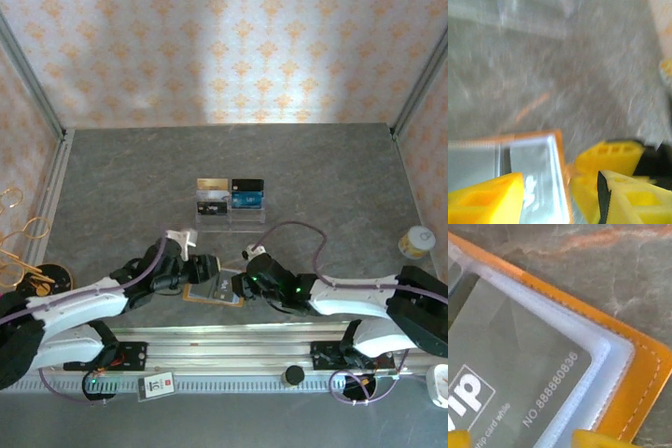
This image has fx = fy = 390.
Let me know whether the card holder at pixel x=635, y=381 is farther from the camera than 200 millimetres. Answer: no
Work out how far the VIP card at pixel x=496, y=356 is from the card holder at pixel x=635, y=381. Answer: 44 millimetres
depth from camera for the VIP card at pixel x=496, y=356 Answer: 127 millimetres
